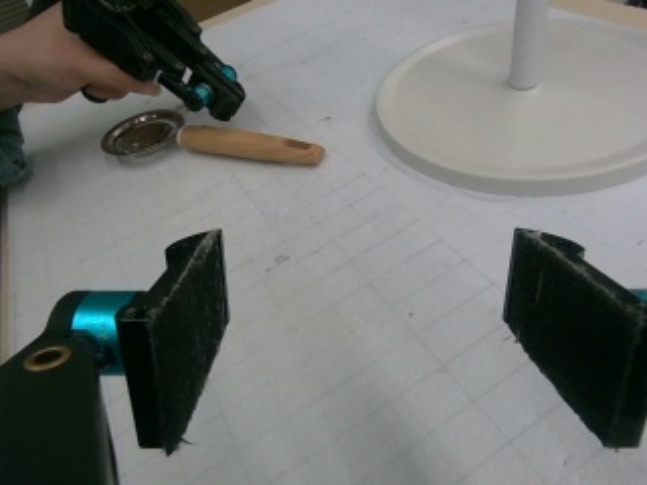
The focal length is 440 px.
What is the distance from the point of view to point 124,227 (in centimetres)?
31.0

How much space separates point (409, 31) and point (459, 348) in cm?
34.5

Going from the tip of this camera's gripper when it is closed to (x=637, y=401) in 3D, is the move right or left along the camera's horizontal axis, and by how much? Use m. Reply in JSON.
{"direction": "right", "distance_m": 0.043}

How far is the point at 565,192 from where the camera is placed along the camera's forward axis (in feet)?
0.805

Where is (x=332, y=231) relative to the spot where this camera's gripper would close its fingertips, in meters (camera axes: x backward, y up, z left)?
(-0.152, 0.013, 0.003)

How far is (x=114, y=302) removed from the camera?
7.9 centimetres

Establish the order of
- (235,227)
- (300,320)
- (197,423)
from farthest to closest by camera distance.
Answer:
(235,227) → (300,320) → (197,423)

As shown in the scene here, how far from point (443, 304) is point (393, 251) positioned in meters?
0.043

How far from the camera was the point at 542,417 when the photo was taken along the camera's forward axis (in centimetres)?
17.2

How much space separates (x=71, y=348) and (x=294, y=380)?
14.9 cm

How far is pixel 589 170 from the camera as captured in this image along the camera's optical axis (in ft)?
0.787

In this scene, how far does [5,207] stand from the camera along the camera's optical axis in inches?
14.34

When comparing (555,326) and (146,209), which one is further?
(146,209)

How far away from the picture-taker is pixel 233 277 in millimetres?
256

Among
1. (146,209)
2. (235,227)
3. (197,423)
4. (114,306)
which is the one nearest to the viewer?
(114,306)

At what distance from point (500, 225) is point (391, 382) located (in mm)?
109

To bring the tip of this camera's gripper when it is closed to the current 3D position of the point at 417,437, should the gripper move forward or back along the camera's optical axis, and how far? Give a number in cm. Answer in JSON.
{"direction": "forward", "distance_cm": 6.4}

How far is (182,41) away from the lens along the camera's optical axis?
328 millimetres

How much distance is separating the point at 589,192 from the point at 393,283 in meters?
0.123

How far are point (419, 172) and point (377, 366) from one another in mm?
137

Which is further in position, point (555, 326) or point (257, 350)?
point (257, 350)

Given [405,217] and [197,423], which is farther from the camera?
[405,217]

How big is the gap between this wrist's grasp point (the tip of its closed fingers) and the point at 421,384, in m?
0.102

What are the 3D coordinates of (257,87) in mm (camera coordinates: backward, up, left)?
(-412, 145, 61)

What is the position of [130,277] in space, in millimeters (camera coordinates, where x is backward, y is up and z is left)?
(-274, -22, 121)

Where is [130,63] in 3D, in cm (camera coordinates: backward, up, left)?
(-30.0, 12.3, 13.3)

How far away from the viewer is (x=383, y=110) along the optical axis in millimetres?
323
